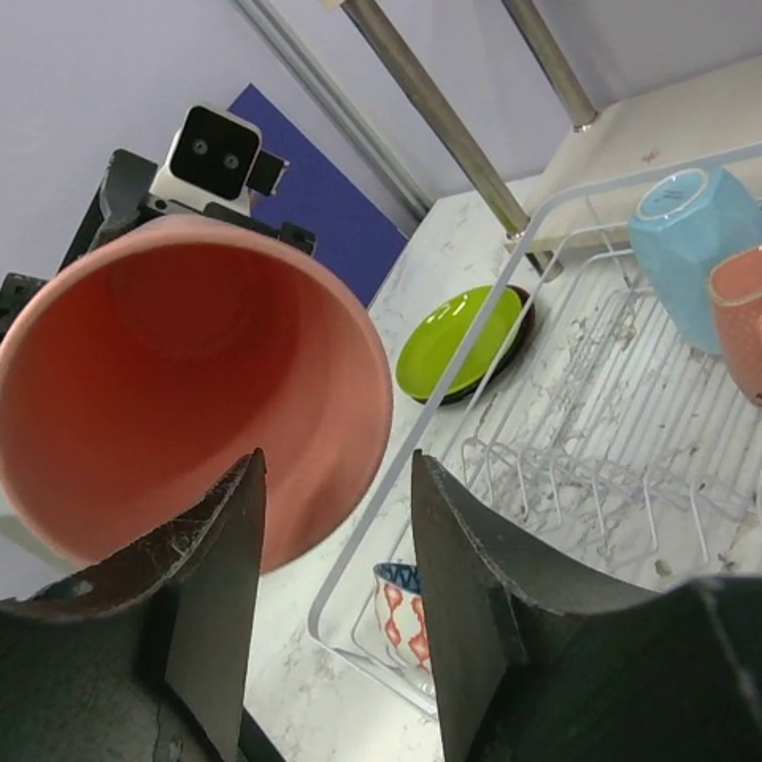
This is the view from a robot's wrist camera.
In the camera's view, which way, left or right, should the light blue cup be pushed to move it toward the gripper? -> left
If the gripper sweeps from the far right of the camera view to the far left, does it pass the light blue cup after or before passing its current position? -> before
